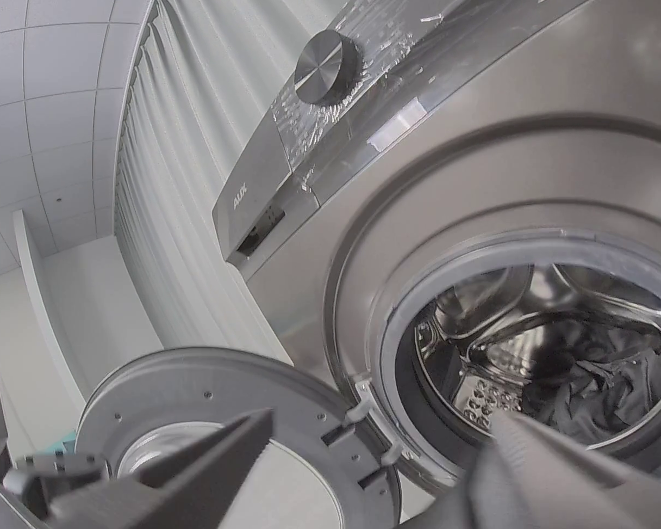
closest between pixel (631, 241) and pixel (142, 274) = pixel (631, 241)
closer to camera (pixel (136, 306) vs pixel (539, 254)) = pixel (539, 254)
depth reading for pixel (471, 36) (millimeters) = 124
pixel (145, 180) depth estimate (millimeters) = 2068
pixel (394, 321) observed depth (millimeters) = 248
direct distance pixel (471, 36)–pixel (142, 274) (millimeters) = 3633
